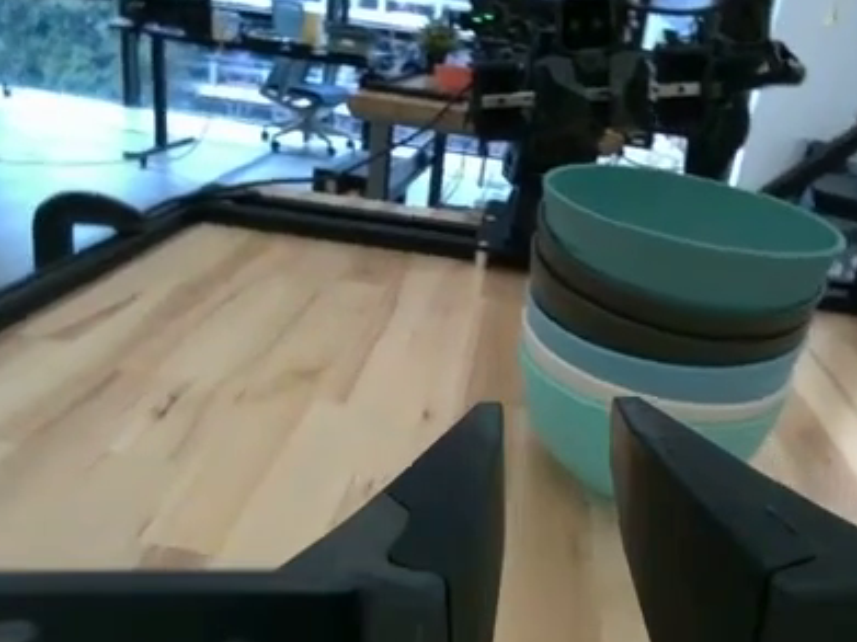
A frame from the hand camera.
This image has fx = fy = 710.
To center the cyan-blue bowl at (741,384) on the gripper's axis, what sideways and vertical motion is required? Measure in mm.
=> right 105 / down 89
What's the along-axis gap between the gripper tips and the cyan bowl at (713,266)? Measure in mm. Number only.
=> 189
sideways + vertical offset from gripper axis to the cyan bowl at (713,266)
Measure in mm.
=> right 83 / down 30
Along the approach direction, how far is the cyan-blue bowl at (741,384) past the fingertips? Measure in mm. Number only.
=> 198
